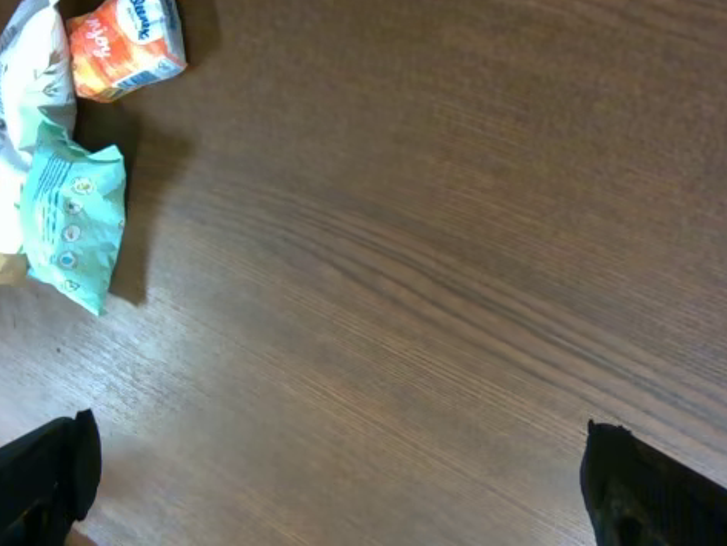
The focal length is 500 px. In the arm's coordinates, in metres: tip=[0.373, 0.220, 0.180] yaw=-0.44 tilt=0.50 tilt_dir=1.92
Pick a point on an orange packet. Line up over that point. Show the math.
Orange packet: at (126, 37)
Spot straight below the gripper: (455, 306)
Gap right in the picture ≈ -0.192 m
Gap up in the picture ≈ 0.155 m
Picture right, in the arm's axes = (cos(yaw), sin(yaw)) = (cos(-0.44), sin(-0.44)) = (0.905, -0.426)
Picture up, in the arm's axes = (-sin(yaw), cos(yaw)) = (0.426, 0.905)
Move = gap right · picture right + gap up · picture up = -0.192 · (0.905, -0.426) + 0.155 · (0.426, 0.905) = (-0.108, 0.222) m
New position = tip + move = (0.373, 0.220) + (-0.108, 0.222) = (0.265, 0.442) m
Length of the move = √((-0.108)² + 0.222²) = 0.247 m
Lined up before moving (within 0.02 m)? 0.247 ≥ 0.02, so no
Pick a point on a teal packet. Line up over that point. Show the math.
Teal packet: at (73, 200)
Spot straight below the gripper: (455, 306)
Gap right in the picture ≈ -0.229 m
Gap up in the picture ≈ 0.057 m
Picture right, in the arm's axes = (cos(yaw), sin(yaw)) = (cos(-0.44), sin(-0.44)) = (0.905, -0.426)
Picture up, in the arm's axes = (-sin(yaw), cos(yaw)) = (0.426, 0.905)
Move = gap right · picture right + gap up · picture up = -0.229 · (0.905, -0.426) + 0.057 · (0.426, 0.905) = (-0.183, 0.149) m
New position = tip + move = (0.373, 0.220) + (-0.183, 0.149) = (0.190, 0.369) m
Length of the move = √((-0.183)² + 0.149²) = 0.236 m
Lined up before moving (within 0.02 m)? 0.236 ≥ 0.02, so no
